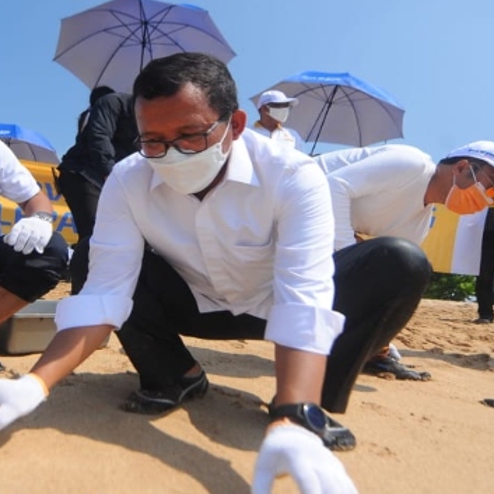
closest between the white umbrella at pixel 133,39 and the rolled-up sleeve at pixel 304,266:
the rolled-up sleeve
nearer item, the white glove at pixel 307,476 vs the black trousers at pixel 357,297:
the white glove
object width the black trousers at pixel 357,297:
0.3 meters
